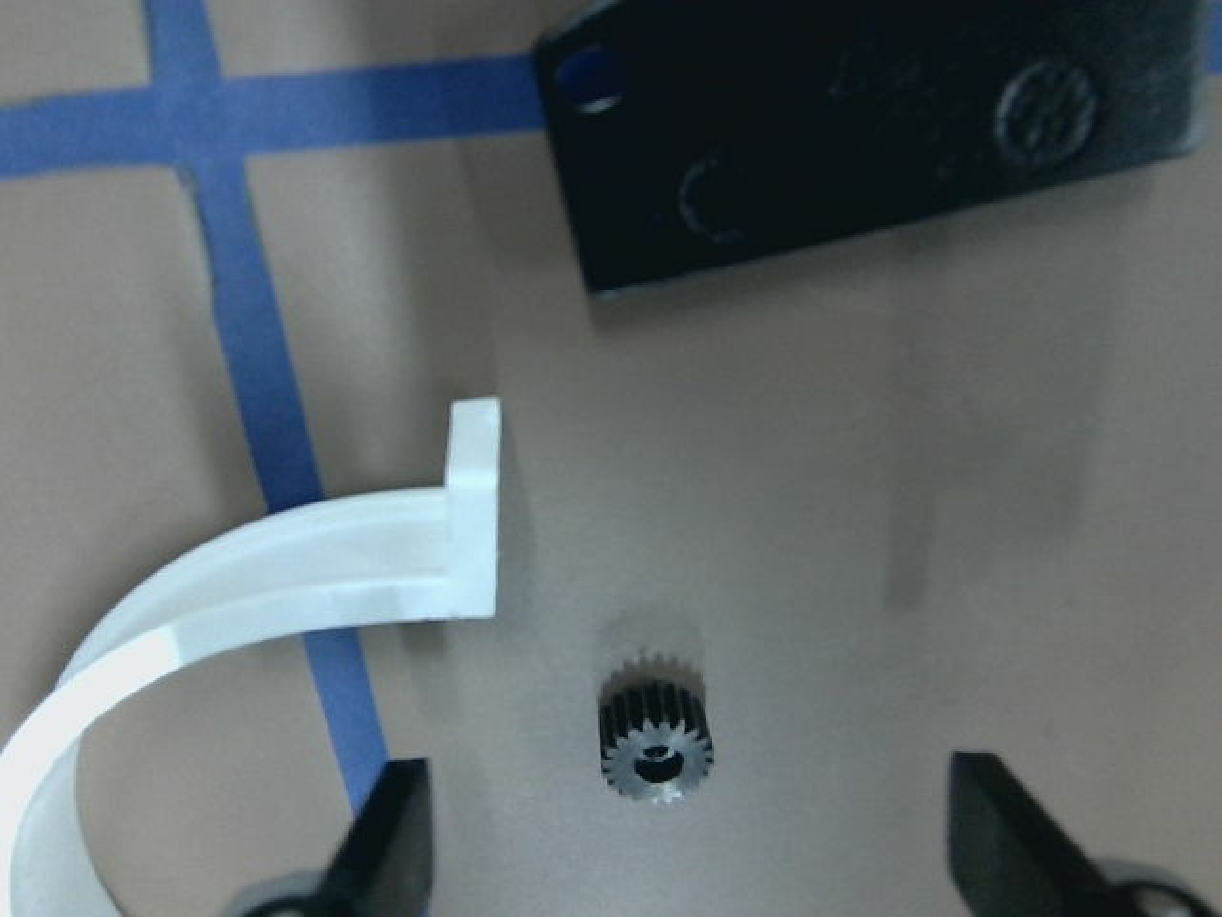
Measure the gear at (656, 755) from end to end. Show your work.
Real span ≈ 2.3 cm
Opposite edges: (652, 680), (660, 802)
Span in pixels = √((660 − 652)² + (802 − 680)²) = 122 px
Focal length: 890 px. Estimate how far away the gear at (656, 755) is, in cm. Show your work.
Depth = focal length × real span / span in pixels = 890 × 2.3 / 122 = 16.8 cm
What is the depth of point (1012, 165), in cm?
12.3
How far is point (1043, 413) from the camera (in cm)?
15.2
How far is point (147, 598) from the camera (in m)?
0.143
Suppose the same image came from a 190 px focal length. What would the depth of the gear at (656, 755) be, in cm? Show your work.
Depth = focal length × real span / span in pixels = 190 × 2.3 / 122 = 3.6 cm
